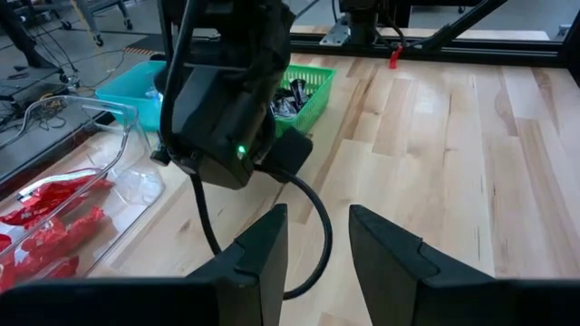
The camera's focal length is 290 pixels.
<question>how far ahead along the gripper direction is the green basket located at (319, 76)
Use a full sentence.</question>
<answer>The forward distance from the fingertips along the gripper's pointing direction to the green basket located at (319, 76) is 39.1cm.</answer>
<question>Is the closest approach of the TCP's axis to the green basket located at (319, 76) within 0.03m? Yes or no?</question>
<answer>No</answer>
